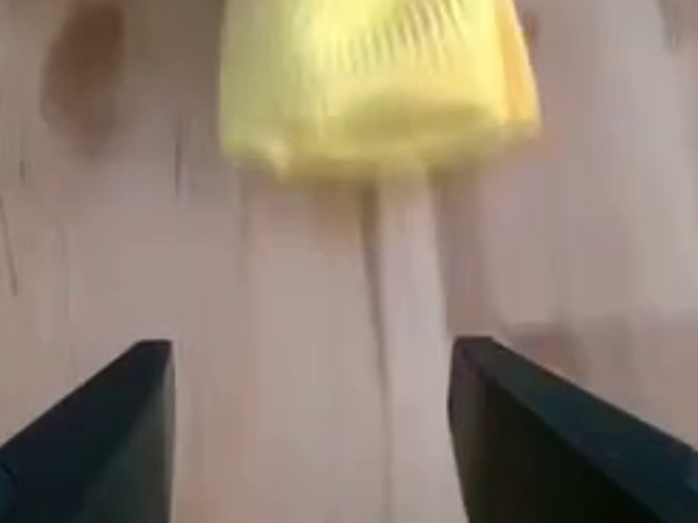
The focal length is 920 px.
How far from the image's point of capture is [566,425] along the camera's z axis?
0.083 meters

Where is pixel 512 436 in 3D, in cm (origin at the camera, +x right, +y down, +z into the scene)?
(1.5, 1.6, 8.9)

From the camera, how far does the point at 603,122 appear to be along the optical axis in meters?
0.165

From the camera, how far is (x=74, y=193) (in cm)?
16.9

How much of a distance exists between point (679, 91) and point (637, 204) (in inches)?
0.89

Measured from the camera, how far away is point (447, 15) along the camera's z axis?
150 mm

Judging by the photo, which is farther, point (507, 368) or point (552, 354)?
point (552, 354)

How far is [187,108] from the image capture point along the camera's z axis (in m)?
0.173

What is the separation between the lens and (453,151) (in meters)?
0.162

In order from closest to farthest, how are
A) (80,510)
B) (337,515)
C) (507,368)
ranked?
(80,510), (507,368), (337,515)

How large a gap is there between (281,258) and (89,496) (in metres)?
0.098

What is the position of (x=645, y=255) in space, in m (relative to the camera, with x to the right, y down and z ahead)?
(0.048, -0.001, 0.158)

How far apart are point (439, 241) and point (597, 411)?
0.076 m

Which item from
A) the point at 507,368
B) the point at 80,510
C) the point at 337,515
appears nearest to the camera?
the point at 80,510

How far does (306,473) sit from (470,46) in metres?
0.074

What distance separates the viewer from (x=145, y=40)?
178 mm

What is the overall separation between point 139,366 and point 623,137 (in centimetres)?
10.3

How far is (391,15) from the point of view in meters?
0.150

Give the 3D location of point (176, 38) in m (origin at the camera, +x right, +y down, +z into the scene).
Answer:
(-0.034, -0.044, 0.178)

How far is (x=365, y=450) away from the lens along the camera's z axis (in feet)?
0.497

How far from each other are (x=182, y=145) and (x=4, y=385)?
0.180 ft

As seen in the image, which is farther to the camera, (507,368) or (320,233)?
(320,233)

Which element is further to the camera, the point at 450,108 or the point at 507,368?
the point at 450,108
